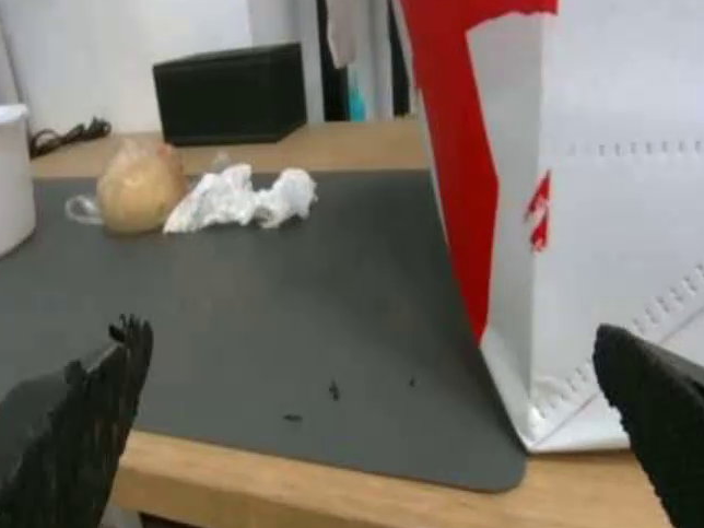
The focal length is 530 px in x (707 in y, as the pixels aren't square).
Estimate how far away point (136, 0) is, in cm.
92.2
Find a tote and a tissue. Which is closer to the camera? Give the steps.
Tote: at (679, 164), depth ≈ 18.6 cm
Tissue: at (243, 199), depth ≈ 50.4 cm
Compare the depths: 18.6 < 50.4
Closer: tote
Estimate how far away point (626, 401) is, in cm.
11.0
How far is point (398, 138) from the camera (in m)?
0.710
